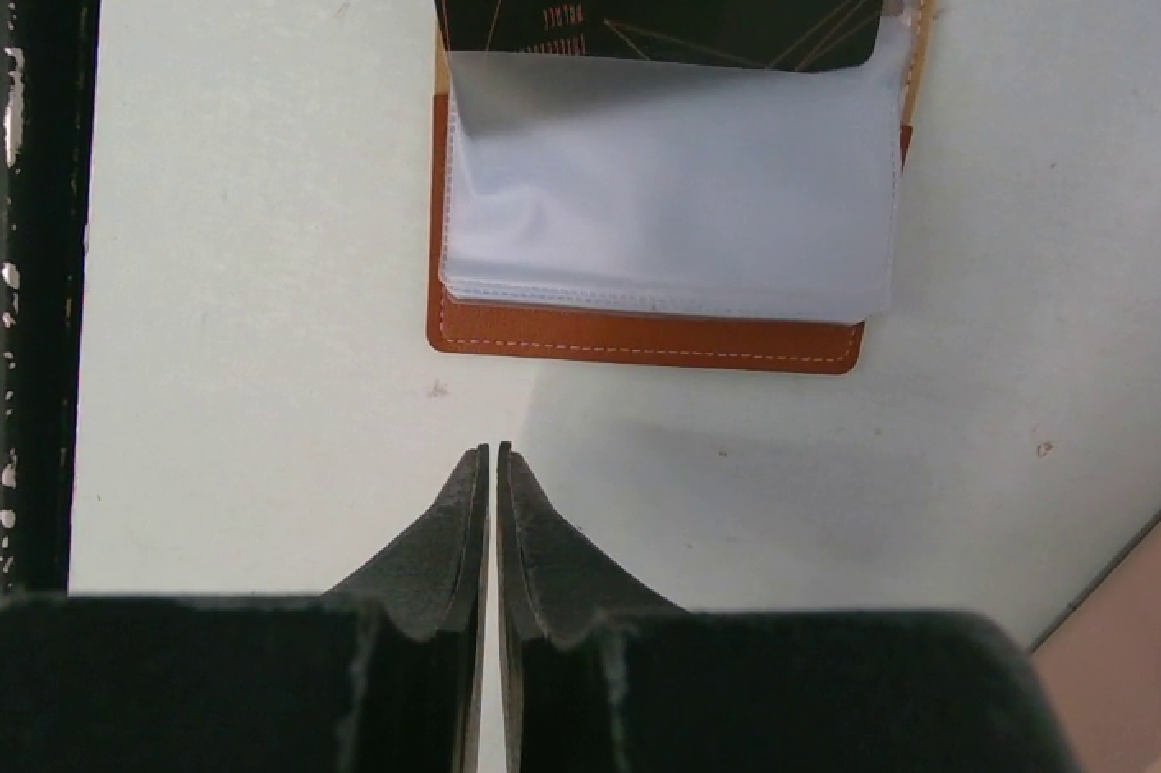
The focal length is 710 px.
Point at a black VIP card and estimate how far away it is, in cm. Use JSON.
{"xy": [741, 28], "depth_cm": 14.0}
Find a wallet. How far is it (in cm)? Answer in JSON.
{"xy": [475, 325], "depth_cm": 16.5}
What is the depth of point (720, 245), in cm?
15.4
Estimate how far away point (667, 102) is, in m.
0.144
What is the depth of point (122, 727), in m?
0.030
